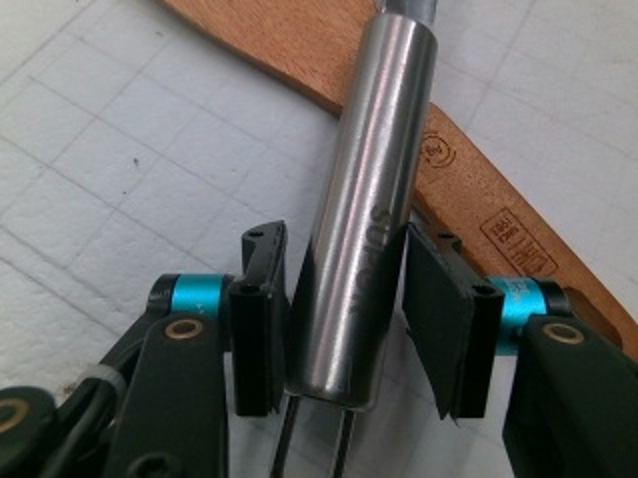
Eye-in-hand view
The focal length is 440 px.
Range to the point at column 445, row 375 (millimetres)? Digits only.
75
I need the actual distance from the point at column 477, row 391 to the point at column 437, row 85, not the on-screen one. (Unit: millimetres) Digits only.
103
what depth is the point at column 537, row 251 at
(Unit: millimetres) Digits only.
114
